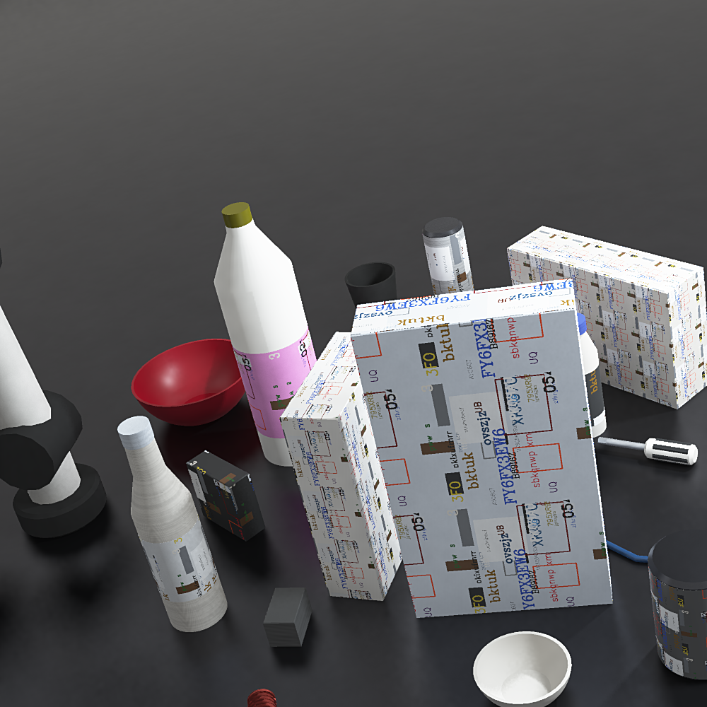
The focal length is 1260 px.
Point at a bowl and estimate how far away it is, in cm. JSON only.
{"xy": [522, 669], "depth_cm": 111.5}
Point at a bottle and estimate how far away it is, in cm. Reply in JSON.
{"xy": [171, 534], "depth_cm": 119.2}
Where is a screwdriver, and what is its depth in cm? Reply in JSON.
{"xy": [659, 450], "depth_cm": 132.1}
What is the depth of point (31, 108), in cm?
290.6
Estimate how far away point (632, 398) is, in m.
1.442
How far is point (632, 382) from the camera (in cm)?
144.0
